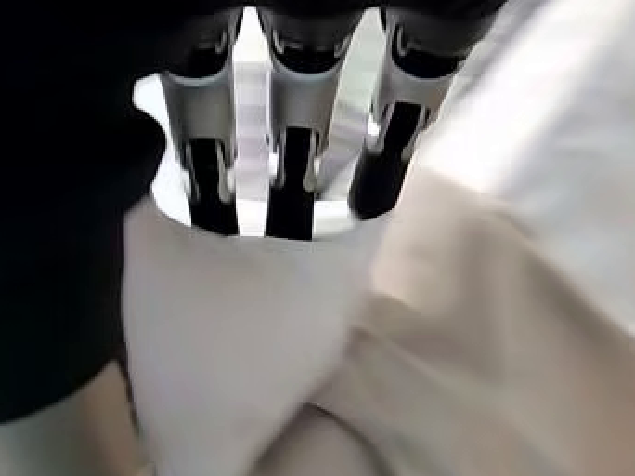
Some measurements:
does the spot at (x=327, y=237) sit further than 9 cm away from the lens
Yes.
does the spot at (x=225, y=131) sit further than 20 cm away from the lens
No.
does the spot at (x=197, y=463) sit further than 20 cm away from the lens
No.
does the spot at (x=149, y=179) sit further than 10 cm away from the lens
No.
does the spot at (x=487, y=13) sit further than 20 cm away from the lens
No.
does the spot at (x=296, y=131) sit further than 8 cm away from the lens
Yes.
